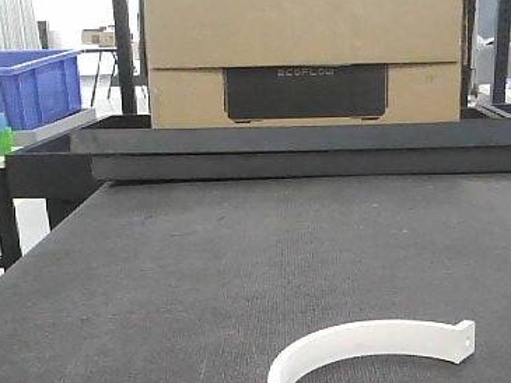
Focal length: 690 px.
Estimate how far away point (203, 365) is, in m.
0.499
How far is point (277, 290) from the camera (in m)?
0.628
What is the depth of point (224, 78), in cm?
102.6
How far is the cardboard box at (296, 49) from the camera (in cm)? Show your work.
Physical span: about 46.0 cm
Edges: (147, 54), (460, 44)
Apparent span = sqrt((460 - 147)^2 + (54 - 44)^2) = 313 px
Distance from the camera = focal length * physical span / apparent span = 690 * 46.0 / 313 = 101.4 cm
